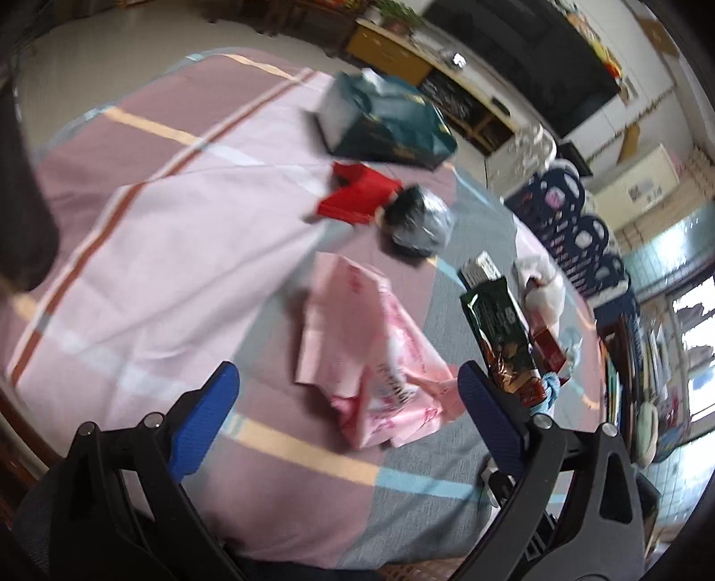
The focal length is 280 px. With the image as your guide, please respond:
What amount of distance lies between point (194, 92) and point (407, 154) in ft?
0.867

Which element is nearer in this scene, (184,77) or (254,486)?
(254,486)

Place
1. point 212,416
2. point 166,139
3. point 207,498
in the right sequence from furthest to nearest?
point 166,139 > point 207,498 > point 212,416

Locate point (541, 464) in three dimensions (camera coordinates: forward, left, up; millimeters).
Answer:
(45, -50, -45)

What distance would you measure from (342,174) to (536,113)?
8.685ft

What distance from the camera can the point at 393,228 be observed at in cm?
23.9

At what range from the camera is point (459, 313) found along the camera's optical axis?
10.11 inches

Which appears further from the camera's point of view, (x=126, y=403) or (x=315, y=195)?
(x=315, y=195)

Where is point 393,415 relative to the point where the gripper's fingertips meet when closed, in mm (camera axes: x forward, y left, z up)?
(16, -28, -40)

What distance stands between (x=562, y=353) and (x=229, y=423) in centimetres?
35.4

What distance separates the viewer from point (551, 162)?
1056 mm

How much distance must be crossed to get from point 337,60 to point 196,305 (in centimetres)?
226.1

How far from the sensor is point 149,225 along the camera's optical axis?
0.153 meters

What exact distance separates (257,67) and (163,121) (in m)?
0.188

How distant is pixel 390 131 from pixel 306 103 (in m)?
0.129

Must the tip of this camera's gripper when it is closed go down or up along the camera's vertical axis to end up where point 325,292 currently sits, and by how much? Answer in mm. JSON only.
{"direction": "up", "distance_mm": 31}

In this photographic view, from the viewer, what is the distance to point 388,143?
258mm

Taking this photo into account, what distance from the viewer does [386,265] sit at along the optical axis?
23.6cm

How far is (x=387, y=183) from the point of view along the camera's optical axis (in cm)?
20.6

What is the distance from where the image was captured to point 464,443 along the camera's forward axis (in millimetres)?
197

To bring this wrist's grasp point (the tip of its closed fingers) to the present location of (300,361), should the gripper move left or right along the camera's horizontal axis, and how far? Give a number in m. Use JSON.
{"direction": "left", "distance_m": 0.028}

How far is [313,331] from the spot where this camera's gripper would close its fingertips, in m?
0.045

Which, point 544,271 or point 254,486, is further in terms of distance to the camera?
point 544,271

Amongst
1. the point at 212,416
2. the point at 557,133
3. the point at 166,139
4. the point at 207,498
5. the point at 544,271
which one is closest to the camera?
the point at 212,416

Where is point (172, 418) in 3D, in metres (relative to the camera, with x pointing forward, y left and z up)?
(0.065, 0.054, -0.041)

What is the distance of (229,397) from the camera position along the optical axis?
0.095 m

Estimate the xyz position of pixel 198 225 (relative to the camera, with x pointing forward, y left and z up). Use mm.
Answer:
(171, 105, 44)
